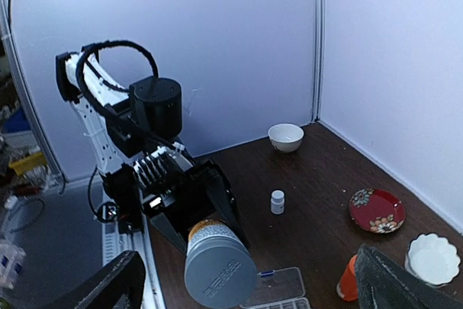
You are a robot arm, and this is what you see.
Input: Were the two exactly the same model, which would appear bigger in this gripper's view, the grey cap located at 220,272 or the orange bottle located at 347,284?
1: the orange bottle
2: the grey cap
Output: 2
Input: If this photo were flipped top to bottom, would the orange bottle located at 347,284 appear to the right or left of the grey cap located at 220,272?
1: right
2: left
Output: 1
Input: Cropping steadily from the left border, which object starts losing pixels first: the grey cap located at 220,272 or the orange bottle located at 347,284?
1: the grey cap
2: the orange bottle
Output: 1
Input: Consider two claims. First: the grey cap located at 220,272 is farther from the lens than the orange bottle located at 347,284. Second: the orange bottle located at 347,284 is farther from the lens than the grey cap located at 220,272. Which one is correct, the first claim or the second claim?
1: the second claim
2: the first claim
Output: 1
